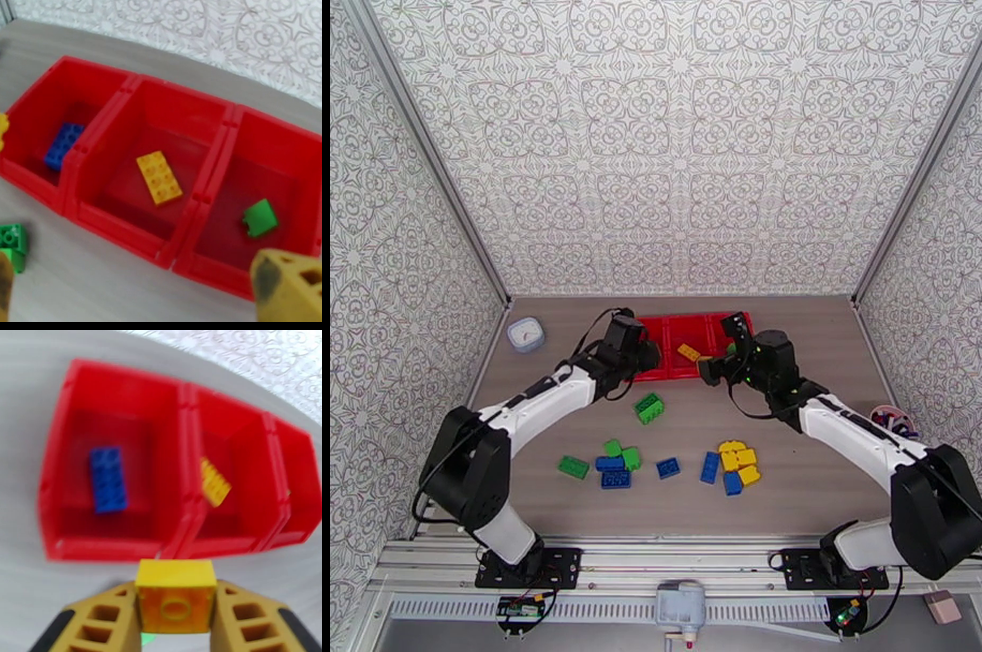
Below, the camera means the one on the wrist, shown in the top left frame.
> From the tips of the fingers, how far is it to the green lego located at column 259, row 217? No need to be exact.
About 210 millimeters.
